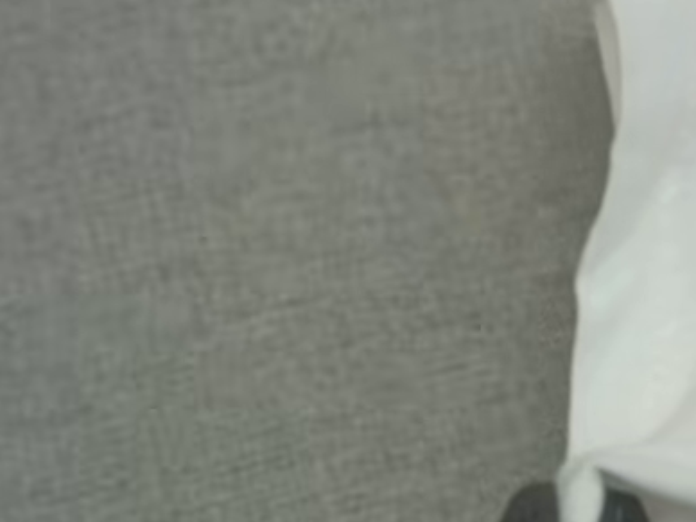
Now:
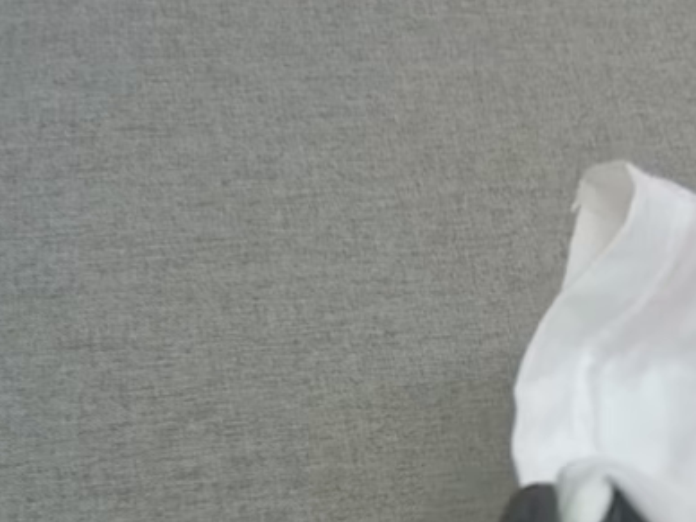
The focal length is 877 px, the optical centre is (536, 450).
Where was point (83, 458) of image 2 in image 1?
[403, 276]
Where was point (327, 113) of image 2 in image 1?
out of view
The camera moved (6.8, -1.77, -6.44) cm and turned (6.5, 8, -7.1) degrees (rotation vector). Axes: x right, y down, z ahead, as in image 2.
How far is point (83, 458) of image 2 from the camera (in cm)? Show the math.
Same point in image 1: (403, 276)
Lens distortion: small
With the camera's turn undone = (403, 276) rotated by (-6.5, -8, 7.1) degrees = (295, 351)
Parallax in x = 295 − 83 = 212 px
Pixels from centre = 295 − 536 = -241 px
Depth = (focal length × move right − pixels from centre × move ahead) ÷ parallax = (877 × 6.8 − (-241) × (-6.44)) ÷ 212 = (5963.6 − 1552.04) ÷ 212 = 4411.56 ÷ 212 = 20.8 cm
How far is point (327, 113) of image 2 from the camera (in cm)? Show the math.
Same point in image 1: out of view, so can't triangulate
Depth ≈ 25.5 cm
